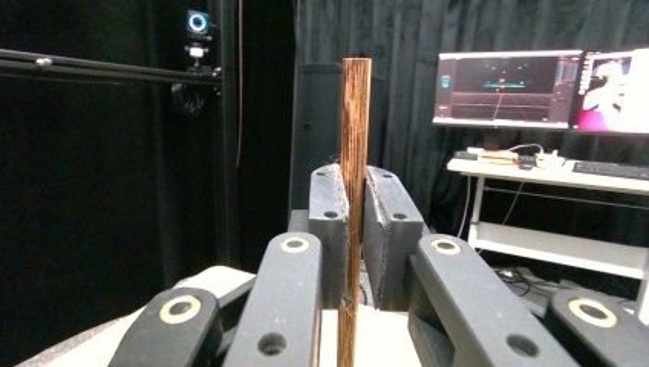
**Of the surface at column 362, row 31 and the brown wooden chopstick located at column 354, row 153, which has the smaller depth?**
The brown wooden chopstick located at column 354, row 153

**How much farther from the camera is the surface at column 224, row 175 than the surface at column 334, row 199?**
139 centimeters

**If I'm looking through this camera, how far away is the surface at column 126, row 272?**
121 centimeters

**What's the distance from my viewpoint to the surface at column 106, row 110?**
105 centimeters

**what depth is the surface at column 72, row 266 at**
104 centimeters

**Please estimate how far the surface at column 72, row 266 lies from the brown wooden chopstick located at column 354, row 153.**
127 centimeters

